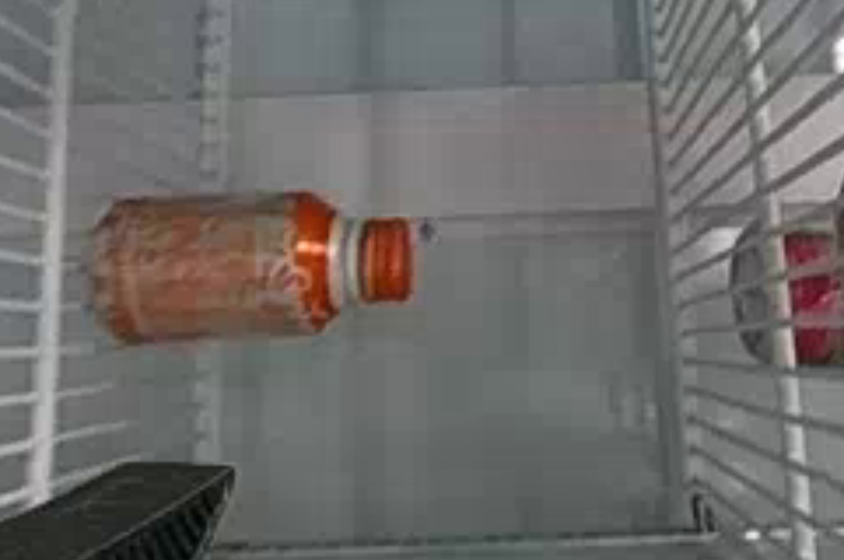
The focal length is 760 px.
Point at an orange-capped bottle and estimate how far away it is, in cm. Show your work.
Position in the image: (215, 267)
Edges: (92, 272), (410, 260)
Apparent size = √((410 − 92)² + (272 − 260)²) = 318 px
True size ≈ 12.9 cm
Distance = focal length × true size ÷ apparent size = 760 × 12.9 ÷ 318 = 30.8 cm
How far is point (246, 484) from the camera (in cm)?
45.9
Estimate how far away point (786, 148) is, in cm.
47.8
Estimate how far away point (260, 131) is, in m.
0.483
